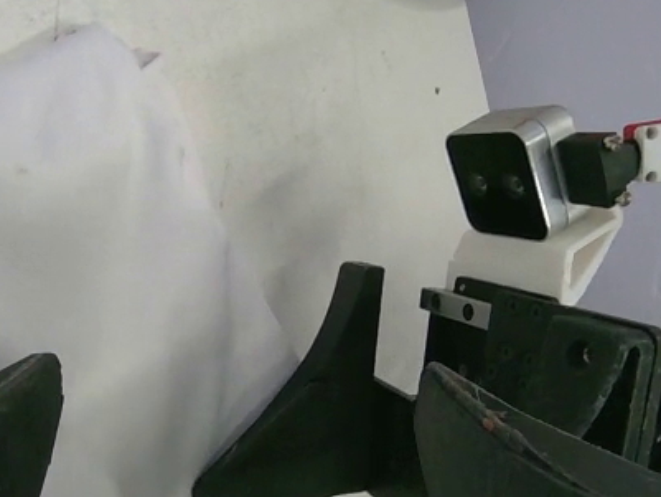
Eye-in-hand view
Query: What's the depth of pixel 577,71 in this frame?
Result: roughly 63.7 cm
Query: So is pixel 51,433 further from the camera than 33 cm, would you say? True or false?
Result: false
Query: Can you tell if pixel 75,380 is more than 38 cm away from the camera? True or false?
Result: false
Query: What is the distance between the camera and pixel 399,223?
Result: roughly 45.2 cm
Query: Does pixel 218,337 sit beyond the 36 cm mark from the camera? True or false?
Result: false
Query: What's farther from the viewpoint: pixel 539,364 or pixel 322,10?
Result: pixel 322,10
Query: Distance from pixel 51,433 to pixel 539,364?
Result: roughly 13.2 cm
